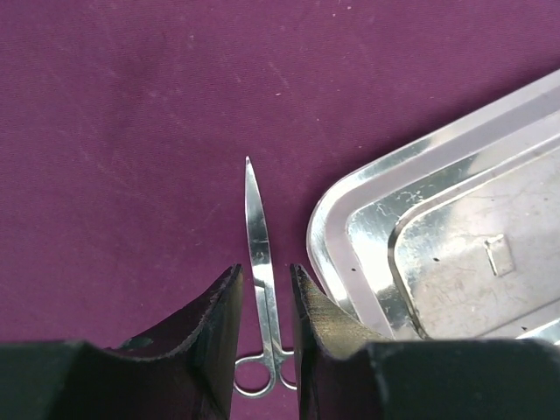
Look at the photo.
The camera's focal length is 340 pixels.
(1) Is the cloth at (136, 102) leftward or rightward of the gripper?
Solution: Confirmed: left.
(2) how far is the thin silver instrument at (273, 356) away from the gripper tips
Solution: 7.0 cm in a straight line.
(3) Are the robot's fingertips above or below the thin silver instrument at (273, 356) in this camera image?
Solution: The robot's fingertips appear above the thin silver instrument at (273, 356) in the camera image.
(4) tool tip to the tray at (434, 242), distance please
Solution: 9.1 cm.
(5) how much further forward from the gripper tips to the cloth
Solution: Looks like 5.5 cm.
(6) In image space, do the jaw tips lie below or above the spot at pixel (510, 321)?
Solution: The jaw tips appear above the spot at pixel (510, 321) in the image.
